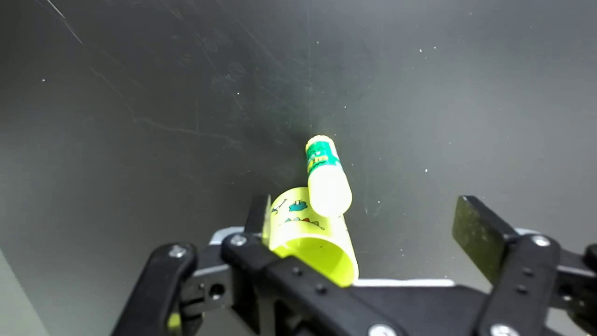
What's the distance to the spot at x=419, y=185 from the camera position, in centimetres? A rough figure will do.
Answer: 36cm
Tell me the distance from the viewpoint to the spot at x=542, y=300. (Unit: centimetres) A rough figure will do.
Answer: 8cm
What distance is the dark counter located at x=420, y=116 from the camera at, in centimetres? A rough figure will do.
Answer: 34cm
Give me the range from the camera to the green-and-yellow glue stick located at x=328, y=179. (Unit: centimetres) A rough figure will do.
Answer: 25cm
